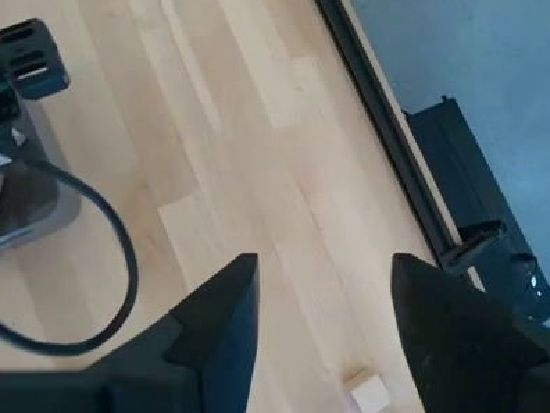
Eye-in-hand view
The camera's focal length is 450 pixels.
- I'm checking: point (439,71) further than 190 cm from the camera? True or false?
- False.
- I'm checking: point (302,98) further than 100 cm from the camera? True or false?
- False.
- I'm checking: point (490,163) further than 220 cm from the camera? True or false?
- False.
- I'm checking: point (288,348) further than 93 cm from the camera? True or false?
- False.
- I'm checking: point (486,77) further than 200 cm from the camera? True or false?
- False.
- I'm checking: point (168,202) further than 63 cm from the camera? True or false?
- False.
